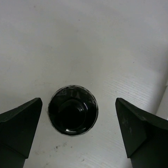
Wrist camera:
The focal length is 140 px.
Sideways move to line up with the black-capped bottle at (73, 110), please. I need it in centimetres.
0.5 centimeters left
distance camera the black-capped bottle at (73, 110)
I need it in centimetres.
around 13.8 centimeters
